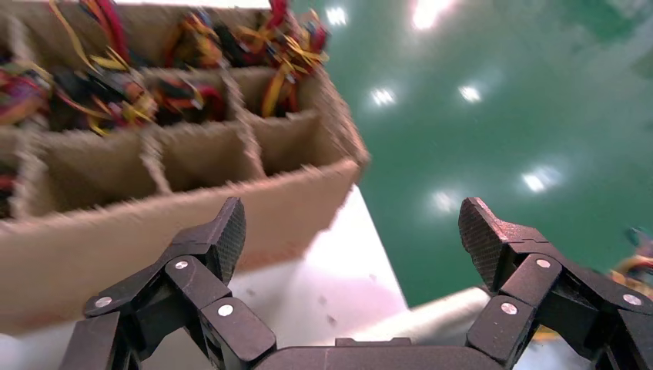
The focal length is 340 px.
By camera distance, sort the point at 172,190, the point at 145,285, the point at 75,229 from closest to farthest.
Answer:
the point at 145,285, the point at 75,229, the point at 172,190

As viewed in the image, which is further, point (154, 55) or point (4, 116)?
point (154, 55)

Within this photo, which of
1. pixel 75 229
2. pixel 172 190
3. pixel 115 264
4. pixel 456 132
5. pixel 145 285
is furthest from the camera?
pixel 456 132

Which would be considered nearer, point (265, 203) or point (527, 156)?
point (265, 203)

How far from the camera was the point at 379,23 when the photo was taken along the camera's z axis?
2.283 meters

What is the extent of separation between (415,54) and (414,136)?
72.4 centimetres

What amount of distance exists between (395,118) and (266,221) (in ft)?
5.328

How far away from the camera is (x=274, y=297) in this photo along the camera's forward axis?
1.748 ft

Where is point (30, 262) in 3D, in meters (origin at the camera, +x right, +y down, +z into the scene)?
(-0.241, 0.060, 0.269)

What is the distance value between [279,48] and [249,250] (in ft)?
0.845

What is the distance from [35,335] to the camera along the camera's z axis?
411 mm

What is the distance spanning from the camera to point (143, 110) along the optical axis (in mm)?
312

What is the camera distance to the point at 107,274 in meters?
0.332

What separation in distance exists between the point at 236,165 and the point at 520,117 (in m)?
2.299

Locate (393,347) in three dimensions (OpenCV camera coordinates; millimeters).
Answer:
(13, 31, 66)

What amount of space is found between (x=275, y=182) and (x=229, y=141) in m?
0.097

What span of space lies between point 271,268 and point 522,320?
509mm

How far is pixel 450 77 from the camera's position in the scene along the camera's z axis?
2197mm

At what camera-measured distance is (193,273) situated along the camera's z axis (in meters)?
0.094

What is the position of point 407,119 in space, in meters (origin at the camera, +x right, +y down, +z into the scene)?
(0.443, -0.386, 1.883)

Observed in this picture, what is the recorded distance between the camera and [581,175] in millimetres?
2052

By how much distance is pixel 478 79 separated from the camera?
2275mm

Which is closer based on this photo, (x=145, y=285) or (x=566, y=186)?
(x=145, y=285)
